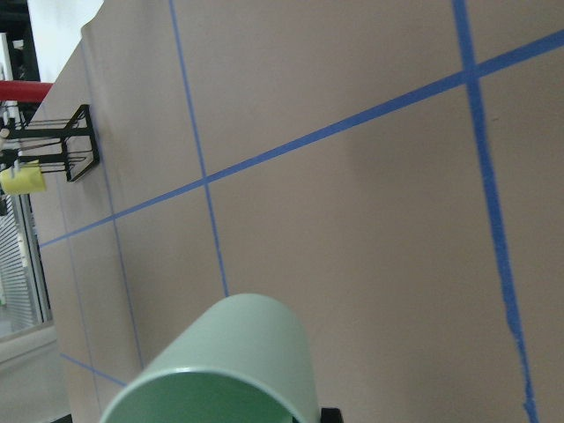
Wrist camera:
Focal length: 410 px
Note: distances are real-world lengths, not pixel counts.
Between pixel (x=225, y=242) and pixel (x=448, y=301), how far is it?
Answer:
I get 32.3 centimetres.
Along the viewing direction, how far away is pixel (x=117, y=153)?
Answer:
Looks like 80.6 centimetres.
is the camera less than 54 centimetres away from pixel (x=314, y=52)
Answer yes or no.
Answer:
Yes
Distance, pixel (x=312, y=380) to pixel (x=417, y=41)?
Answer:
About 28.6 centimetres.
